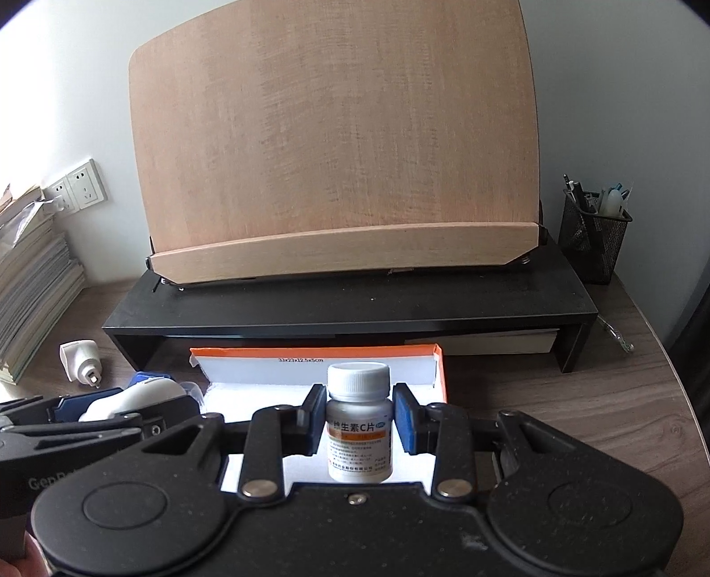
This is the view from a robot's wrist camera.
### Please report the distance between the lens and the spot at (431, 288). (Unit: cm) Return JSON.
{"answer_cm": 26.5}

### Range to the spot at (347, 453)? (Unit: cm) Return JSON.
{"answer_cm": 12.2}

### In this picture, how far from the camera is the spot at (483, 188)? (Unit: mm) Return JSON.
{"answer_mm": 253}

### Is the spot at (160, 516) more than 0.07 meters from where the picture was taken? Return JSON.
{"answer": false}

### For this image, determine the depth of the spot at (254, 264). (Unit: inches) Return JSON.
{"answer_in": 11.7}

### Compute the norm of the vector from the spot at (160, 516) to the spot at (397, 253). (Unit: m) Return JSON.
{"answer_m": 0.253}

